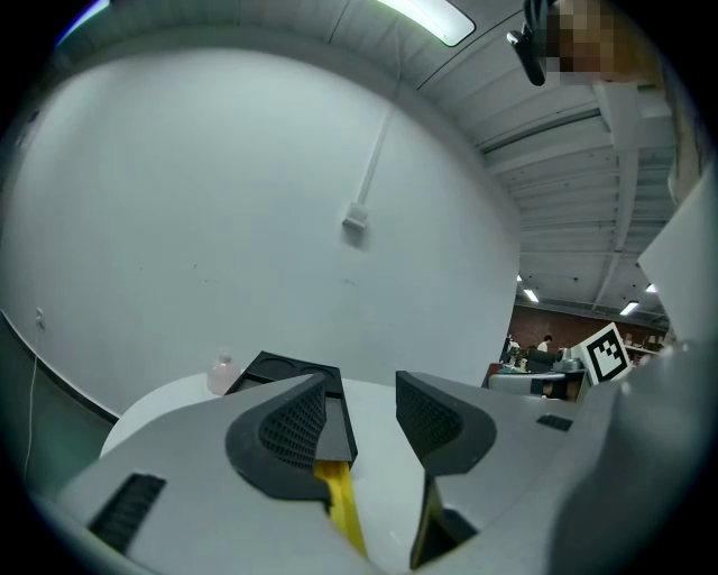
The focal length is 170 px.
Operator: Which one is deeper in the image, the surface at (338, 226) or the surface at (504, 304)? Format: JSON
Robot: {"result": "surface at (504, 304)"}
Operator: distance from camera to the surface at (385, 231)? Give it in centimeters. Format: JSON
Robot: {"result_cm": 73.7}
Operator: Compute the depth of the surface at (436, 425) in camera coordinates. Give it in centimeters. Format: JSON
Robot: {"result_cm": 6.7}
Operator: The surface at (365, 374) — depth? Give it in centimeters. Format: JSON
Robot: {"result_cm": 76.5}
